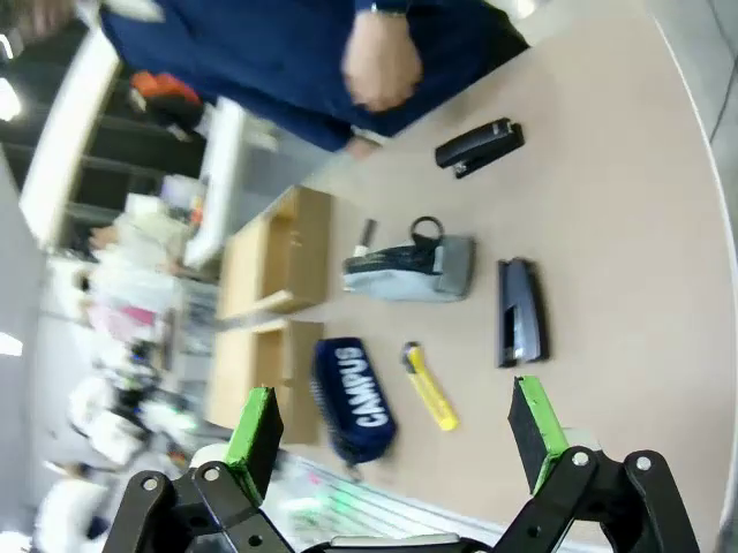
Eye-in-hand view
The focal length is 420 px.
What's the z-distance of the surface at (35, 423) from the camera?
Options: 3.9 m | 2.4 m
3.9 m
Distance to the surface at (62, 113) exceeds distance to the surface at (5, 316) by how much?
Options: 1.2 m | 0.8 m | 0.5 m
1.2 m
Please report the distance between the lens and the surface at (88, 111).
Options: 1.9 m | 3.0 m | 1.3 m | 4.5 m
4.5 m
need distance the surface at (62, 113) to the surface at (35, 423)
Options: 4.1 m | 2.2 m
4.1 m
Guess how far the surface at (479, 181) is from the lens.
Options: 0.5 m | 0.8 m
0.5 m
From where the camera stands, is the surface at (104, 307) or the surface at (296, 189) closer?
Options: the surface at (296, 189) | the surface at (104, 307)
the surface at (296, 189)
